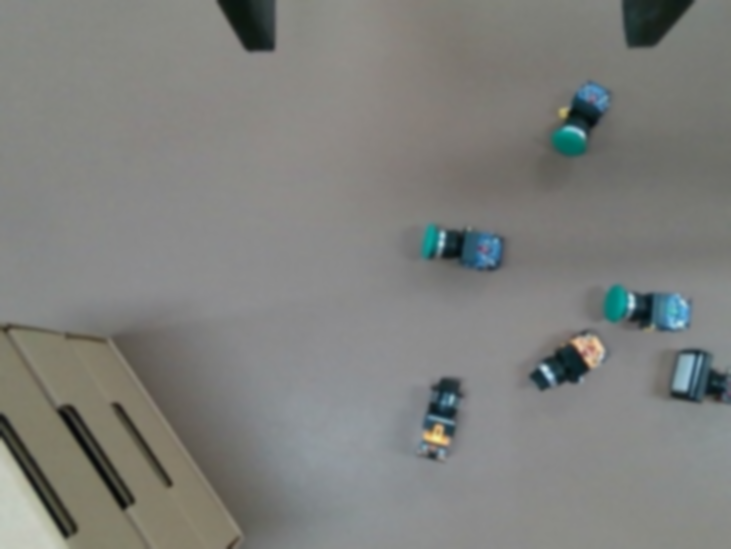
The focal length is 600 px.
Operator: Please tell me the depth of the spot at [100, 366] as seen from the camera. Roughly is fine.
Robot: 22 inches
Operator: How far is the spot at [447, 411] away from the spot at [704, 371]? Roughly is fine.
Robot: 10 inches
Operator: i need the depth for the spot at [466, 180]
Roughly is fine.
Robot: 25 inches
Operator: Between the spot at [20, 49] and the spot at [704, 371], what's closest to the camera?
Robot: the spot at [704, 371]
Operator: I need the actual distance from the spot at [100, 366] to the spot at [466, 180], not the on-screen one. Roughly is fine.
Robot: 16 inches
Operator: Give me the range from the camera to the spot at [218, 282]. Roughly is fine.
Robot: 25 inches
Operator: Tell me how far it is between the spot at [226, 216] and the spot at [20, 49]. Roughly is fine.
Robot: 12 inches
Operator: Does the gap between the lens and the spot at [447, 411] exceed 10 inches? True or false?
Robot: true
